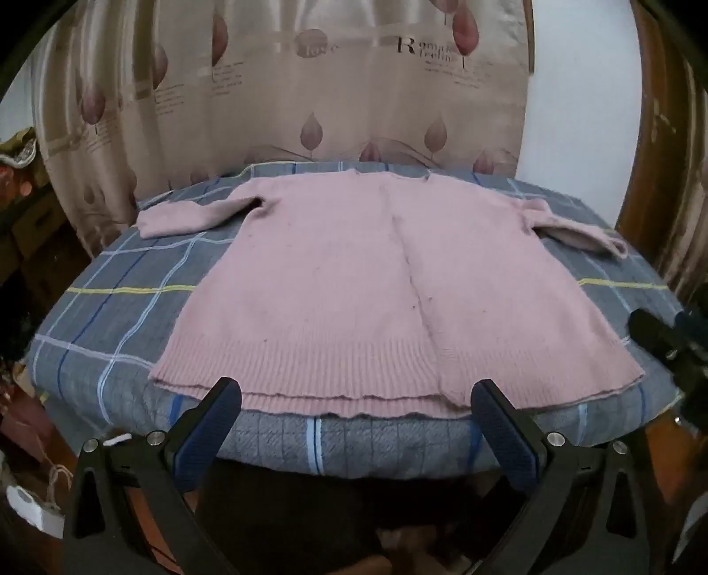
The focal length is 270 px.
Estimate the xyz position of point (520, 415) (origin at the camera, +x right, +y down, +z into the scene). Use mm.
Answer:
(56, 39, 73)

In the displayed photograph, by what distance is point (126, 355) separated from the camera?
18.9cm

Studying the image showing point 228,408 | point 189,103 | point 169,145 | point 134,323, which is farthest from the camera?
point 169,145

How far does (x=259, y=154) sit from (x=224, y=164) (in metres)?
0.098

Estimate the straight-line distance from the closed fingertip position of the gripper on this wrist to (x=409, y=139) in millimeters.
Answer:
572

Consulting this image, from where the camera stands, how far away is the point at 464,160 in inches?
21.62

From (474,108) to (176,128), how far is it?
28.48 inches

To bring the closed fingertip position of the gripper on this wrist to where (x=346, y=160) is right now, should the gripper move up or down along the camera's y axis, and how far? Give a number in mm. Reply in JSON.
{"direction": "up", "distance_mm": 359}

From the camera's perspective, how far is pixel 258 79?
43.3 centimetres

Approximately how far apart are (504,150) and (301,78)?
1.687 ft

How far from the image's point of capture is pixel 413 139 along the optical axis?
52.7cm

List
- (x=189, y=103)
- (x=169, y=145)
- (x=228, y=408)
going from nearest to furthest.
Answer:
(x=228, y=408), (x=189, y=103), (x=169, y=145)

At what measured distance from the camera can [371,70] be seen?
0.445m

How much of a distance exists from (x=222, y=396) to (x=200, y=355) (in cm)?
12.6

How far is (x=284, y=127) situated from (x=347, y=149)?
0.158 m

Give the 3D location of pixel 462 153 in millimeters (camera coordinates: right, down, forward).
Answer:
(253, -341, 537)

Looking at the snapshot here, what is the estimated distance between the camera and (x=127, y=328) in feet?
0.704

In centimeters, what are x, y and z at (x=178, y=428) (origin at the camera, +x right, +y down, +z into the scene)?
(-5.5, 4.1, 6.5)

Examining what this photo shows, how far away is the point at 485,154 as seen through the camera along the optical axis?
0.539 metres

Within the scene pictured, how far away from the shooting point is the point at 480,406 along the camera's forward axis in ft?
0.311

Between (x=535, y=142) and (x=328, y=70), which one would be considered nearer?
(x=328, y=70)

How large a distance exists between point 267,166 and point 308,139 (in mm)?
117

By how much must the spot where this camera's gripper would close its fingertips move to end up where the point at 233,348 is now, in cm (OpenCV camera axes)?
(-9.5, 0.5, 6.7)

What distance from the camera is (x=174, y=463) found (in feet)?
0.171

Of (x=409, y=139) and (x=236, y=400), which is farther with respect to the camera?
(x=409, y=139)

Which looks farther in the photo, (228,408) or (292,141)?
(292,141)

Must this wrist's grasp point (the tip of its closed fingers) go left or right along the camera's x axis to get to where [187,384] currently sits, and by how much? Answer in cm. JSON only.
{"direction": "left", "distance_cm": 12.5}
